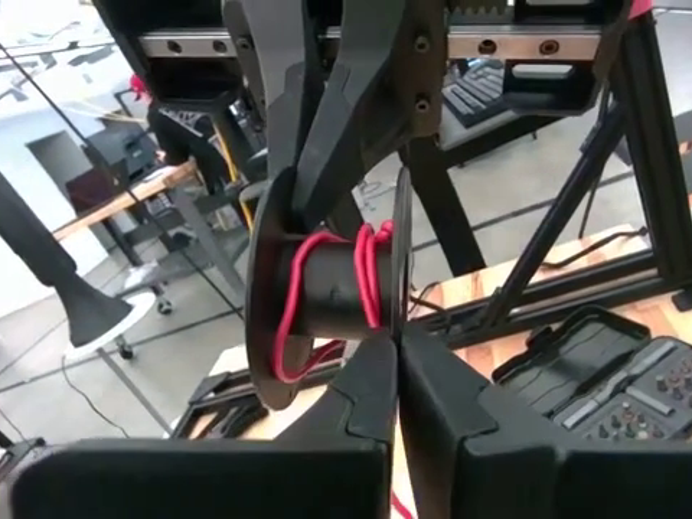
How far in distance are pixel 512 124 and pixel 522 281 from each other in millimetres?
456

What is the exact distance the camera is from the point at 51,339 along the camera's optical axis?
4255mm

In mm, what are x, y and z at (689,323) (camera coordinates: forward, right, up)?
(488, 370, -69)

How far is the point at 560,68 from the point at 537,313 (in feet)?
1.552

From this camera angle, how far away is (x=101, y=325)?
6.244 feet

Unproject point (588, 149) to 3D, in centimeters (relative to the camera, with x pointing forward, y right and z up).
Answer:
(49.1, 26.0, 11.8)

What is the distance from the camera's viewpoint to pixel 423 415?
3.09 inches

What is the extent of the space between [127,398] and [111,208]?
1172 millimetres

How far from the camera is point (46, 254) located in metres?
1.832

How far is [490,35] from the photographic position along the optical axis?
0.495 feet

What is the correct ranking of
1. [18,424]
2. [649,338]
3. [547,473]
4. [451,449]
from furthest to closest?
[18,424]
[649,338]
[451,449]
[547,473]

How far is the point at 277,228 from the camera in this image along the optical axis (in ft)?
0.384

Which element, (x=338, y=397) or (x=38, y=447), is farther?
(x=38, y=447)

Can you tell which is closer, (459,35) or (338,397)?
(338,397)

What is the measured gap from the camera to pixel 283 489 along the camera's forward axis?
35mm

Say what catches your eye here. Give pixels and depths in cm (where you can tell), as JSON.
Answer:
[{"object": "red cord", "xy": [369, 277]}, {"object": "small black disc", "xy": [326, 294], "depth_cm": 11.5}]

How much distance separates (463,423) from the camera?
6.2 centimetres

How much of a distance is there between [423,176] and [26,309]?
5320 mm
